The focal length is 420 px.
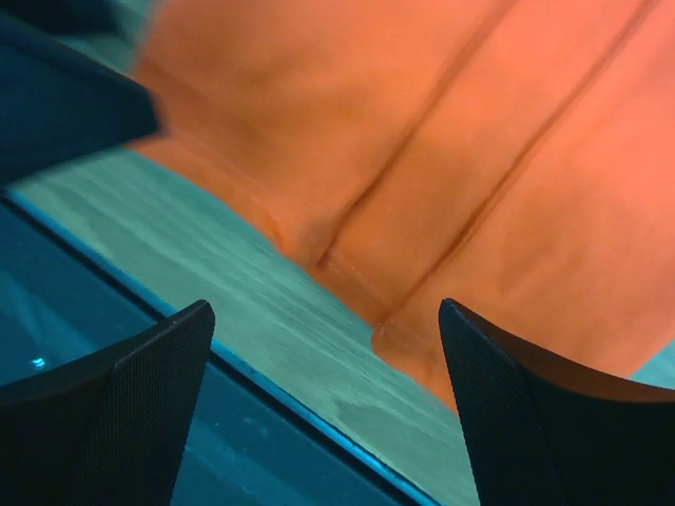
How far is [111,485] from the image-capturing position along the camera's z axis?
0.084 m

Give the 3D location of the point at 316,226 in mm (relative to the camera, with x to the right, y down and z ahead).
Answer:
(-10, -12, 171)

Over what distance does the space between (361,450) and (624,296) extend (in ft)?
0.493

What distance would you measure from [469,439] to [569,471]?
2.07 inches

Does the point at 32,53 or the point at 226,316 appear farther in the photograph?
the point at 226,316

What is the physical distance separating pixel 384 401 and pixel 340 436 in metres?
0.037

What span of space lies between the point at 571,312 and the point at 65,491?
0.579ft

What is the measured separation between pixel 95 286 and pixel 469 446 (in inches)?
8.29

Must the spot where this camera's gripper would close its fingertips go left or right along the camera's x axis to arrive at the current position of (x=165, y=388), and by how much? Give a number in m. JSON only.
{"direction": "left", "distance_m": 0.040}

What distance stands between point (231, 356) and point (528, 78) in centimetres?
19.0

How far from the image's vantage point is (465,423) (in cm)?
12.0

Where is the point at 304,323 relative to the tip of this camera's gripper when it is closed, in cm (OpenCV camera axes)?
(-1.2, 1.4, 5.8)

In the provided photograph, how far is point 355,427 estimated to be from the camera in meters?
0.221

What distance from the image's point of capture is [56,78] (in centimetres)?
9.1

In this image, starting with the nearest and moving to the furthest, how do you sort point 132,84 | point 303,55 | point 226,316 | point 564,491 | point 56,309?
point 564,491 < point 132,84 < point 303,55 < point 226,316 < point 56,309

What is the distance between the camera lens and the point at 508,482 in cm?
8.9

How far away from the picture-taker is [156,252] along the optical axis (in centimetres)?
21.3

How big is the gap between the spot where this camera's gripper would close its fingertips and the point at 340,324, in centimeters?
5.5

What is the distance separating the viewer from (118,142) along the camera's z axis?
0.353 ft

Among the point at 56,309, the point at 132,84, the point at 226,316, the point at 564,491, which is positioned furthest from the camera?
the point at 56,309

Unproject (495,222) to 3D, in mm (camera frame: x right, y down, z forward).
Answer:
(63, -13, 167)

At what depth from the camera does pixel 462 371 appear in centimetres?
12.2

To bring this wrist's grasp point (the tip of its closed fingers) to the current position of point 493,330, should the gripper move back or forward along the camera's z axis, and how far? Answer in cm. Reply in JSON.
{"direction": "back", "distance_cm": 3.8}

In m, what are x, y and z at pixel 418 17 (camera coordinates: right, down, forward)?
(0.029, -0.087, 0.151)

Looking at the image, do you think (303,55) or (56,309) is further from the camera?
(56,309)

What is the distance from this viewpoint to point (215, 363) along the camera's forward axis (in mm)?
230

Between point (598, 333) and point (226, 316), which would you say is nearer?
point (598, 333)
